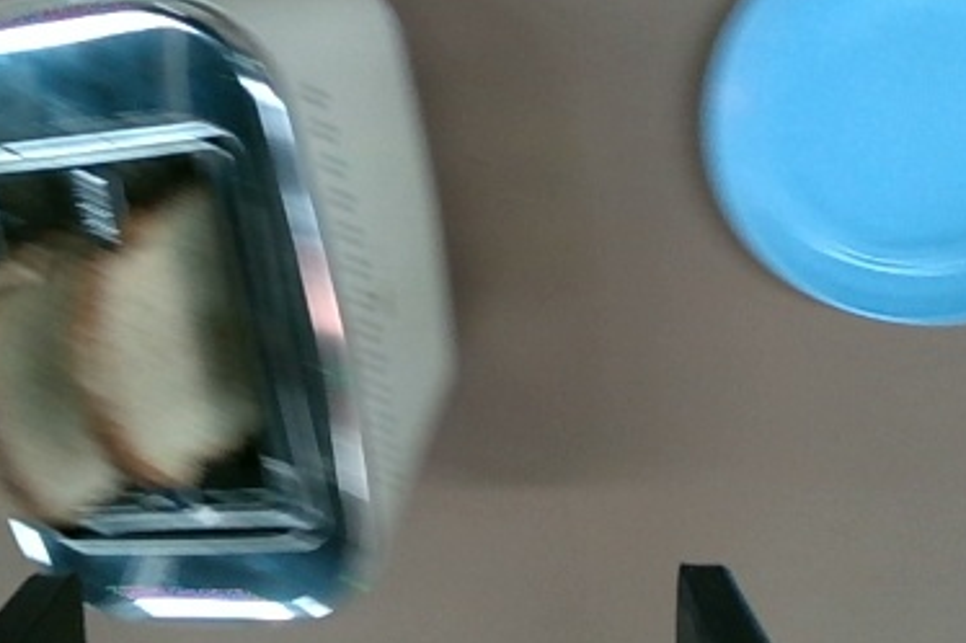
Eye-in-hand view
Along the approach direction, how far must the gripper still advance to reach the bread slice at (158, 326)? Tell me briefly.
Something like 17.8 cm.
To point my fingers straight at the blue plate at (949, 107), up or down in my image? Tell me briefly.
Up, toward the blue plate.
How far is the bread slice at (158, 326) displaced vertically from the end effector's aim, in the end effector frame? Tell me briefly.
About 0.7 cm up.
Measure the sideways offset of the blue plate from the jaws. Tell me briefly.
From here, 23.7 cm right.
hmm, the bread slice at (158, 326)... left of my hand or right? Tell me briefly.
Left!
